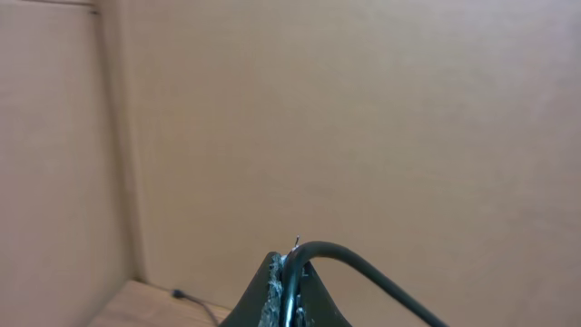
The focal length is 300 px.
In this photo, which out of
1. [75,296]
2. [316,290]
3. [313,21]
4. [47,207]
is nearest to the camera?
[316,290]

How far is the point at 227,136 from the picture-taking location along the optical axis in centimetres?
55.0

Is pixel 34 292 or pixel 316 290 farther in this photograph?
pixel 34 292

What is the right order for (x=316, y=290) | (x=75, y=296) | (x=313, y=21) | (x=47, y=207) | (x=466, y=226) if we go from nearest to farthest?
(x=316, y=290) < (x=313, y=21) < (x=466, y=226) < (x=47, y=207) < (x=75, y=296)

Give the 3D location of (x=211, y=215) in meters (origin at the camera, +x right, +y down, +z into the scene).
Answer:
(-0.172, 0.112, 0.640)

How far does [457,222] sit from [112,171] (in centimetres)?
72.2

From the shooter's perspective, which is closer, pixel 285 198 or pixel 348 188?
pixel 348 188

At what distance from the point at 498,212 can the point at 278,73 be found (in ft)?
1.41

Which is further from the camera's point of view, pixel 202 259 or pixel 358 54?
pixel 202 259

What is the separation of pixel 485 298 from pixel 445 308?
7.6 centimetres

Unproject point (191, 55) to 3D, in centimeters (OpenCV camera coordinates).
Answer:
(-17.2, -18.5, 50.3)

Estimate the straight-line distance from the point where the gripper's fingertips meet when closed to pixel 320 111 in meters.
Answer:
0.41

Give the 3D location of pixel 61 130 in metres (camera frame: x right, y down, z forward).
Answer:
(-0.423, -0.062, 0.536)

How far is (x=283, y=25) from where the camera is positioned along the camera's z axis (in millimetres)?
448

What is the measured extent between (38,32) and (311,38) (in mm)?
436

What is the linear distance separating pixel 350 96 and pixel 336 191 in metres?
0.17

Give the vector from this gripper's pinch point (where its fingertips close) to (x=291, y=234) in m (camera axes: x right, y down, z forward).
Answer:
(0.002, 0.111, 0.511)

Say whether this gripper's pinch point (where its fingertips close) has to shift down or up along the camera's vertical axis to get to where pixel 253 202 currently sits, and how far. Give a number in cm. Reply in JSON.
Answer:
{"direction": "down", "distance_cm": 4.3}

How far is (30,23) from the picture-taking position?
45.5cm

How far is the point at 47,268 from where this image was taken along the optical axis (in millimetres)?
570

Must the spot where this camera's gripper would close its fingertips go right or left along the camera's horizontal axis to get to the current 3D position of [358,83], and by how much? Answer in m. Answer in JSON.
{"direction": "right", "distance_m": 0.104}

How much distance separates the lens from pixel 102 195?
2.162ft

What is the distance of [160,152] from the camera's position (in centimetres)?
60.4

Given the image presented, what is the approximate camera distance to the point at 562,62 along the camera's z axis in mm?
381

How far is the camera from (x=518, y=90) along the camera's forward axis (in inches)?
15.97

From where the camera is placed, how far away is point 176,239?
0.70m

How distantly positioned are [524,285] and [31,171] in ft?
2.92
